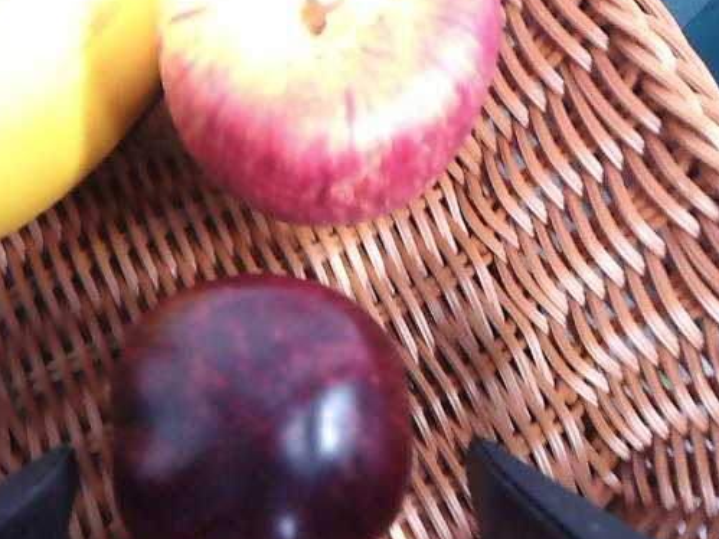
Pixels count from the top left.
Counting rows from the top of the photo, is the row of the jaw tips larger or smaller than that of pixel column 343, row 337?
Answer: Larger.
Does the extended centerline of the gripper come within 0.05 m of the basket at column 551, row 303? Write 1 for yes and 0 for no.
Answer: 0
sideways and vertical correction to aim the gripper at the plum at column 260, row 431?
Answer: Left by 0.003 m / up by 0.018 m.
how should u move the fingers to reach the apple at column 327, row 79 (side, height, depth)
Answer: Right by 0.008 m / up by 0.067 m / forward by 0.016 m.
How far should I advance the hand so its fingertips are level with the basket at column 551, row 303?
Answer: 0.046 m.
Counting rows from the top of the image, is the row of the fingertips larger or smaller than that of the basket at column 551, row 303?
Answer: Larger.
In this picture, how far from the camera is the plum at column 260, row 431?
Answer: 0.099 m.
